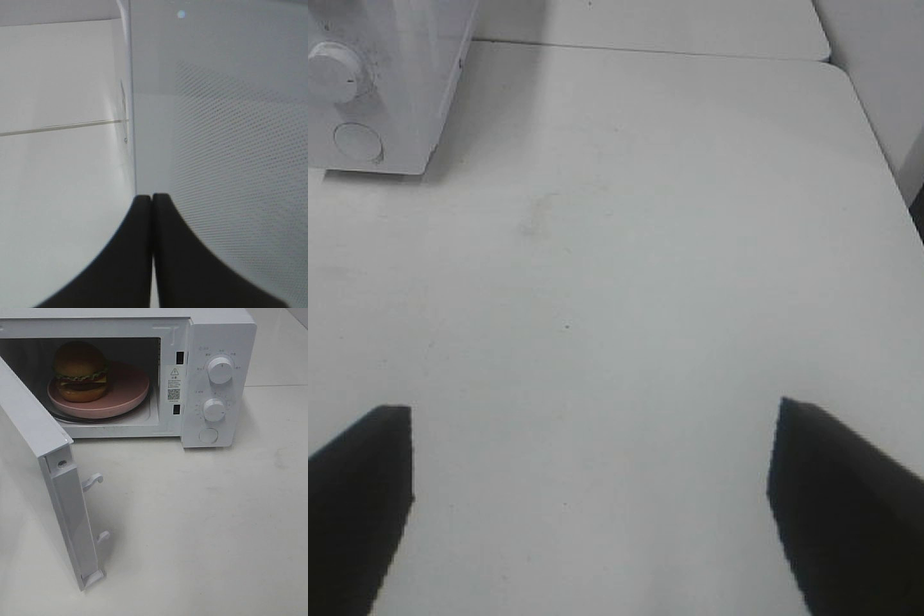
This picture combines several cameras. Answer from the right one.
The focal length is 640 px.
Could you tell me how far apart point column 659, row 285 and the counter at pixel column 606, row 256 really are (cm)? 4.7 cm.
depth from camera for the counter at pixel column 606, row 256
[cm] 48.5 cm.
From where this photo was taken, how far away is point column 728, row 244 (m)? 0.504 m.
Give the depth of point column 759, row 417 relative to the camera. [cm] 40.8 cm.
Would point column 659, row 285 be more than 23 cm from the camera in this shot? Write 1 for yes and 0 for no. 1
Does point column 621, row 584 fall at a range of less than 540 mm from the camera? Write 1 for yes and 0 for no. 1
